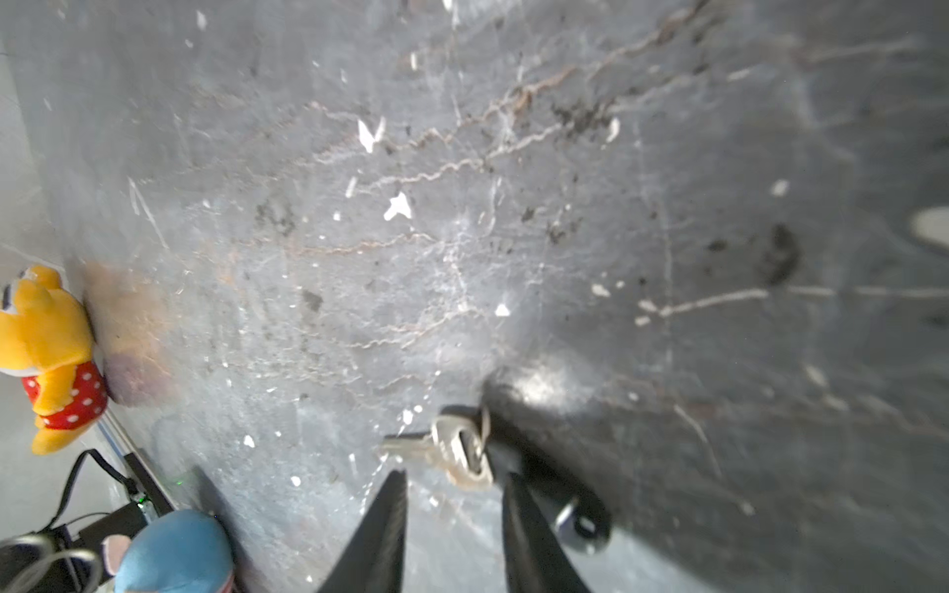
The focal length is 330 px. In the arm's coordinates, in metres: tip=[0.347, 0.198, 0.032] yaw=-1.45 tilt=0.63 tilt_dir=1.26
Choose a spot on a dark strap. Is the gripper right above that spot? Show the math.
Dark strap: at (560, 488)
Going straight down, the gripper lands at: (480, 451)
Offset right in the picture ≈ 0.025 m
Offset up in the picture ≈ -0.002 m
Picture right, in the arm's axes = (cos(yaw), sin(yaw)) = (cos(-1.45), sin(-1.45)) = (0.121, -0.993)
Picture up, in the arm's axes = (-sin(yaw), cos(yaw)) = (0.993, 0.121)
Move = offset right · picture right + offset up · picture up = 0.025 · (0.121, -0.993) + (-0.002) · (0.993, 0.121) = (0.001, -0.025) m
Target = tip + move = (0.347, 0.198) + (0.001, -0.025) = (0.348, 0.173) m
Distance to move = √(0.001² + (-0.025)²) = 0.025 m
Lined up (within 0.02 m)? 0.025 ≥ 0.02, so no
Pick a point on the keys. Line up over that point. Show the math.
Keys: at (455, 448)
Going straight down, the gripper lands at: (480, 451)
Offset right in the picture ≈ -0.010 m
Offset up in the picture ≈ -0.003 m
Picture right, in the arm's axes = (cos(yaw), sin(yaw)) = (cos(-1.45), sin(-1.45)) = (0.121, -0.993)
Picture up, in the arm's axes = (-sin(yaw), cos(yaw)) = (0.993, 0.121)
Move = offset right · picture right + offset up · picture up = -0.010 · (0.121, -0.993) + (-0.003) · (0.993, 0.121) = (-0.004, 0.010) m
Target = tip + move = (0.347, 0.198) + (-0.004, 0.010) = (0.343, 0.208) m
Distance to move = √((-0.004)² + 0.010²) = 0.011 m
Lined up before moving (within 0.02 m)? 0.011 < 0.02, so yes
